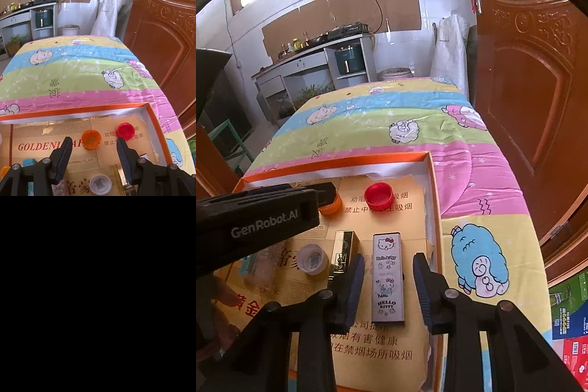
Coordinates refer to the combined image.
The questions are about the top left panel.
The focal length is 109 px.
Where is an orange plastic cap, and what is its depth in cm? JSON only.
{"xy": [91, 139], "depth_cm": 16.5}
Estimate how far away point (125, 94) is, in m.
0.239
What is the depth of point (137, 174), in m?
0.067
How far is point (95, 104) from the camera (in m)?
0.210
